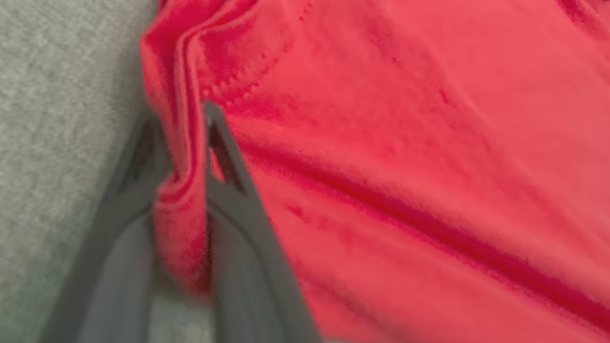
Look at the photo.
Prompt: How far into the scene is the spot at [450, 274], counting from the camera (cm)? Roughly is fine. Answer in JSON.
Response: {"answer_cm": 15}

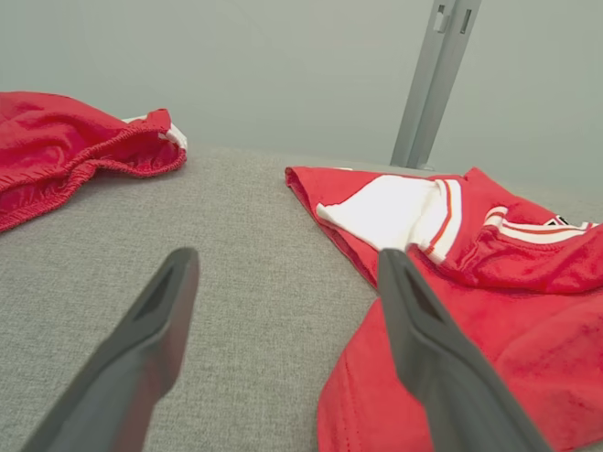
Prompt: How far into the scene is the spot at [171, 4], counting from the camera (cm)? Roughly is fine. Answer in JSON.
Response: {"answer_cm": 61}

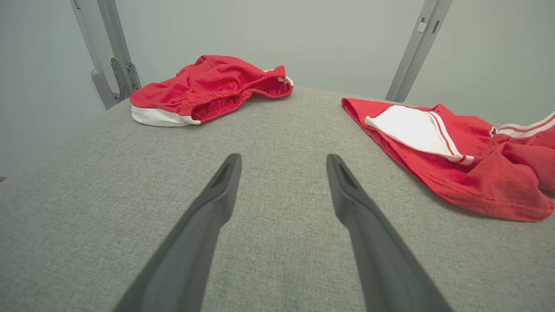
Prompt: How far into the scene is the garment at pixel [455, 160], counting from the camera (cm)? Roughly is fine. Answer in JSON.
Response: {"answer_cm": 24}

